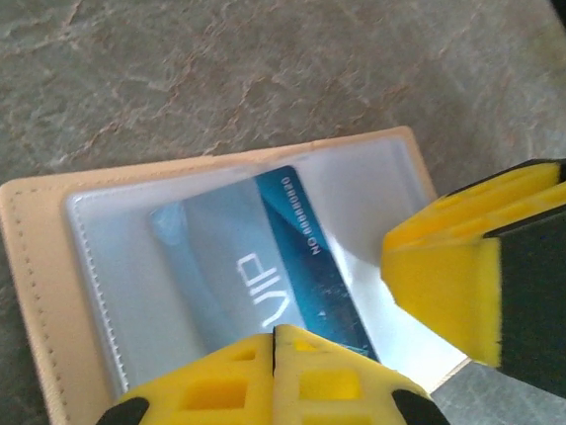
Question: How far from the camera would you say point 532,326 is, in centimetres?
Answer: Roughly 9.5 cm.

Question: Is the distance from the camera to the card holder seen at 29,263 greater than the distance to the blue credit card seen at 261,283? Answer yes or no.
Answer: No

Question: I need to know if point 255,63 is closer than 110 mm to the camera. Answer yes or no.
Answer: No

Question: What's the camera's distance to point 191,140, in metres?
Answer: 0.124 m from the camera.

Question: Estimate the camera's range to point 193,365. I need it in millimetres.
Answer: About 74 mm.

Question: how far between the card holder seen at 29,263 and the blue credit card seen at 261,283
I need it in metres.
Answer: Best guess: 0.061 m.

